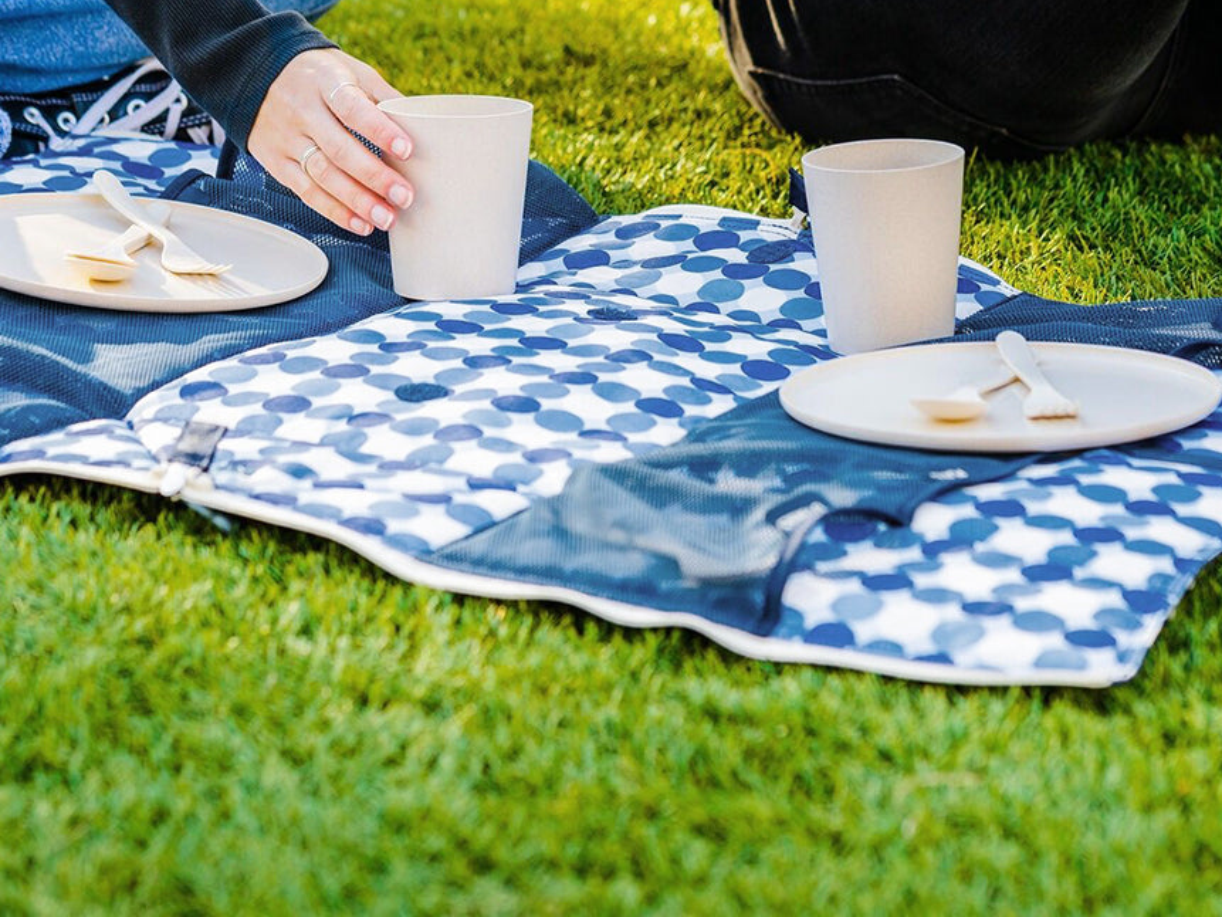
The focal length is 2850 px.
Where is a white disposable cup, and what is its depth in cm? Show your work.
Pixel: (886, 237)
Opposite edges: (886, 138), (886, 345)
Apparent size = 345 - 138 = 207 px
True size: about 11.5 cm
Depth = focal length * true size / apparent size = 2850 * 11.5 / 207 = 158.3 cm
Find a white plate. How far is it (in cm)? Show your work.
Pixel: (937, 371)
Opposite edges: (779, 396), (1218, 396)
Apparent size = 1218 - 779 = 439 px
True size: about 23.0 cm
Depth = focal length * true size / apparent size = 2850 * 23.0 / 439 = 149.3 cm
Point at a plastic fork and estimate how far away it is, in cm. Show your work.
Pixel: (155, 229)
Opposite edges: (94, 175), (215, 276)
Apparent size = sqrt((215 - 94)^2 + (276 - 175)^2) = 158 px
True size: about 9.4 cm
Depth = focal length * true size / apparent size = 2850 * 9.4 / 158 = 169.6 cm
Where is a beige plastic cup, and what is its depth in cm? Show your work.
Pixel: (460, 195)
Opposite edges: (450, 298), (470, 94)
Apparent size = sqrt((470 - 450)^2 + (298 - 94)^2) = 205 px
True size: about 11.9 cm
Depth = focal length * true size / apparent size = 2850 * 11.9 / 205 = 165.4 cm
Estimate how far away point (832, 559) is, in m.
1.365
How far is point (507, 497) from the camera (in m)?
1.415
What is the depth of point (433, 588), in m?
1.360
